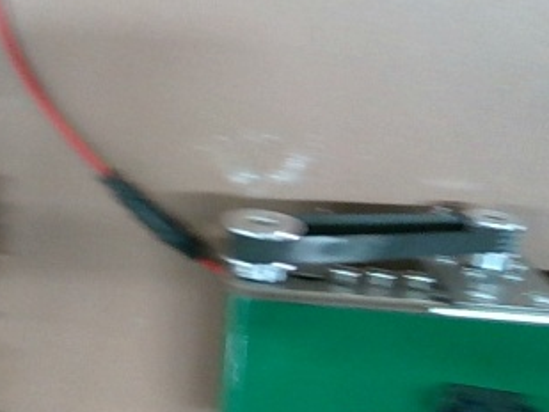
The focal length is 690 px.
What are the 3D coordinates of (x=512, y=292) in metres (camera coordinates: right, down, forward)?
(0.095, 0.034, 0.293)

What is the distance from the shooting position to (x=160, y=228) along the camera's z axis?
0.323 metres

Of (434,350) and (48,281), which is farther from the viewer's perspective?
(48,281)

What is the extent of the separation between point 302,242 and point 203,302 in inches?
3.77

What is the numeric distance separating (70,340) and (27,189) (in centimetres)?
8.2

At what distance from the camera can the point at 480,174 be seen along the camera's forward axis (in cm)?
33.2

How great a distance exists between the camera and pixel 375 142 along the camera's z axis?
32.2cm

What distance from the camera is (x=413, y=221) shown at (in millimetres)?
301

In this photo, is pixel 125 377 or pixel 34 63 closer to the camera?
pixel 34 63

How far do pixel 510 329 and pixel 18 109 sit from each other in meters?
0.227

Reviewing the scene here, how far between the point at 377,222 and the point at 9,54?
0.580 ft

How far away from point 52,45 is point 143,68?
0.042 m

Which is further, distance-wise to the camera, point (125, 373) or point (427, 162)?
point (125, 373)

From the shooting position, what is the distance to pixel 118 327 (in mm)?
344

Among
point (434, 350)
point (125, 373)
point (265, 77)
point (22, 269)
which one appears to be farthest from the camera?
point (125, 373)

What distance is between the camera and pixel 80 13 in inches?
11.47

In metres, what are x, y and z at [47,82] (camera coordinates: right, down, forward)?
(-0.103, -0.056, 0.300)

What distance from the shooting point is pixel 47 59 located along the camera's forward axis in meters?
0.297

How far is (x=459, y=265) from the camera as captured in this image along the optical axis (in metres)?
0.303

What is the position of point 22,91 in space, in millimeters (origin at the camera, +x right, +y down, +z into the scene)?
(-115, -52, 300)

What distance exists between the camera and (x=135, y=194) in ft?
1.047

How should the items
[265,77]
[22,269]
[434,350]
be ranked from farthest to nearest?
[22,269], [265,77], [434,350]

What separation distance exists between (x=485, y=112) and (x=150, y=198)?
15.8 cm
